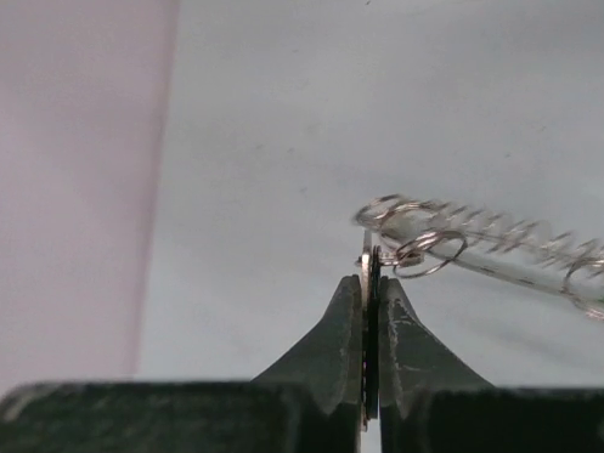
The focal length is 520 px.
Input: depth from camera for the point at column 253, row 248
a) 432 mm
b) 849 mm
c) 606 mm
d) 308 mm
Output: c
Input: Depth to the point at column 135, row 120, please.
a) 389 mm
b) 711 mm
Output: b
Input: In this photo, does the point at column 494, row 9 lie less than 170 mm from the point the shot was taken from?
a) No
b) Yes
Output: a
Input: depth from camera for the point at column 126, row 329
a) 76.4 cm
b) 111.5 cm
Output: a
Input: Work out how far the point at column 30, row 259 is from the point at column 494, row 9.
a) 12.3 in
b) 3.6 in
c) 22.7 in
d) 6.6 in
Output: c
